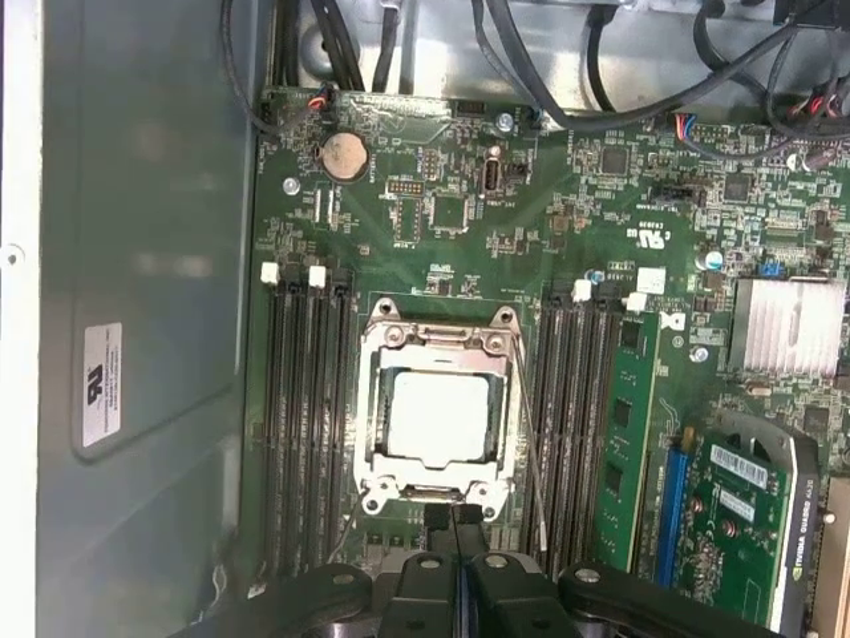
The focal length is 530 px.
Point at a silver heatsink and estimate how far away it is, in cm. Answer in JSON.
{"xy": [784, 327], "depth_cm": 23.6}
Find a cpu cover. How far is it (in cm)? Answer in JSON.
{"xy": [437, 343], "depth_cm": 23.9}
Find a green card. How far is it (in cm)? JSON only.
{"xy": [744, 505], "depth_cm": 19.9}
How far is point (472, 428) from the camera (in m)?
0.241
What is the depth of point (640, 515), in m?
0.251
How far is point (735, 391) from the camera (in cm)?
25.0
